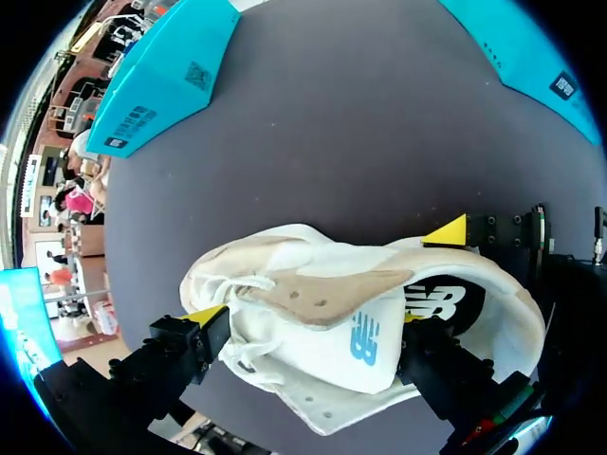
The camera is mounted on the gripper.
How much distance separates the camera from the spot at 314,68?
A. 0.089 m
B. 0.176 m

B

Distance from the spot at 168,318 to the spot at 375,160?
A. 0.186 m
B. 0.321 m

A

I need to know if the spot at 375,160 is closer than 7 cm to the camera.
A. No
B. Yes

A

